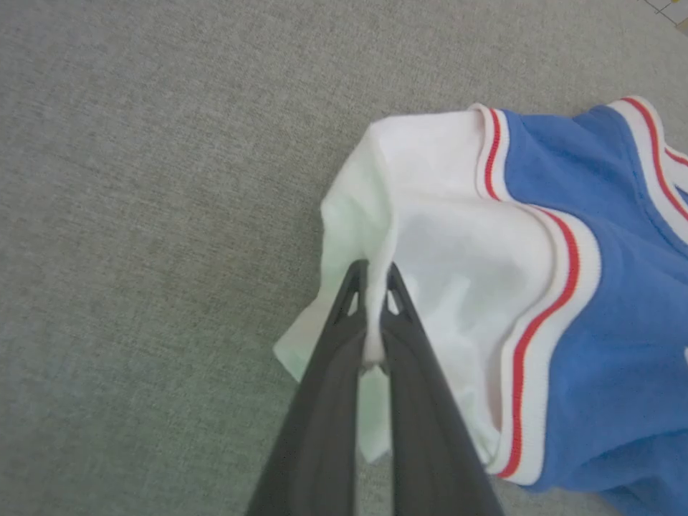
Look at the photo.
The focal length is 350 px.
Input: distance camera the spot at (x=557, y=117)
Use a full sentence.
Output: The camera sees the spot at (x=557, y=117) at a depth of 15.5cm.
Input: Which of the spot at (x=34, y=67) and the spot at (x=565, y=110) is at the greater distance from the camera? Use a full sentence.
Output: Of the spot at (x=34, y=67) and the spot at (x=565, y=110), the camera is farther from the spot at (x=565, y=110).
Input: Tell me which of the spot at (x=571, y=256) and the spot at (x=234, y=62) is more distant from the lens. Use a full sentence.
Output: Of the two, the spot at (x=571, y=256) and the spot at (x=234, y=62), the farther is the spot at (x=234, y=62).
